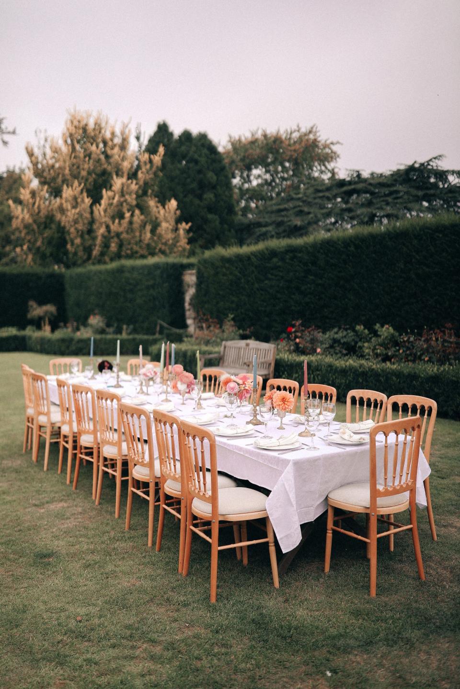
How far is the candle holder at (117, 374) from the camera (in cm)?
653.9
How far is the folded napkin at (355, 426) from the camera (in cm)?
405.1
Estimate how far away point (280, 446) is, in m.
3.627
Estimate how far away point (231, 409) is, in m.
4.355
